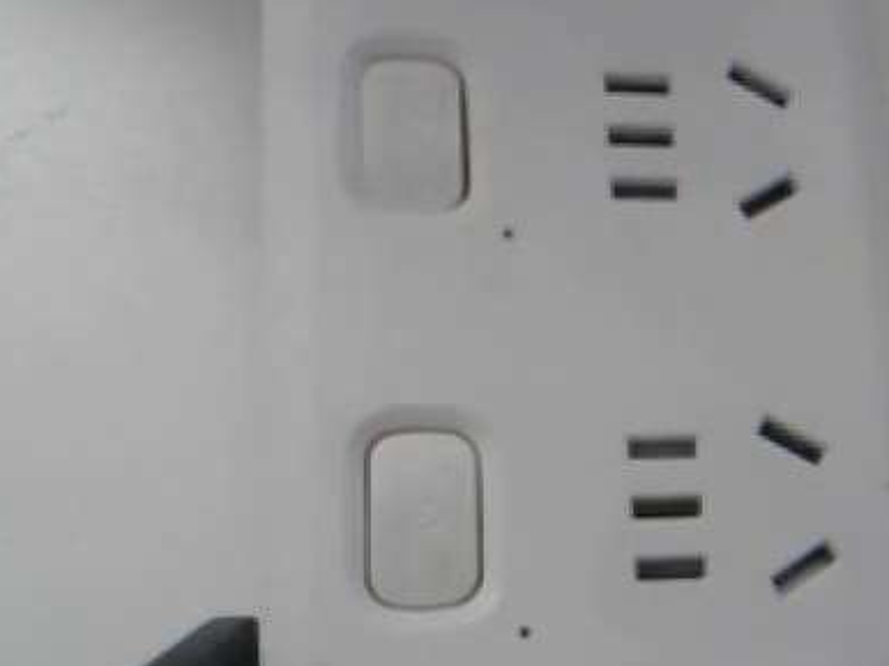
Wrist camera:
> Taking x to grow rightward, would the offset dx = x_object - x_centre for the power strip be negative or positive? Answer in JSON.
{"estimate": "positive"}
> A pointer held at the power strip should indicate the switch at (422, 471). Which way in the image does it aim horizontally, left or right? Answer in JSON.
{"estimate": "left"}
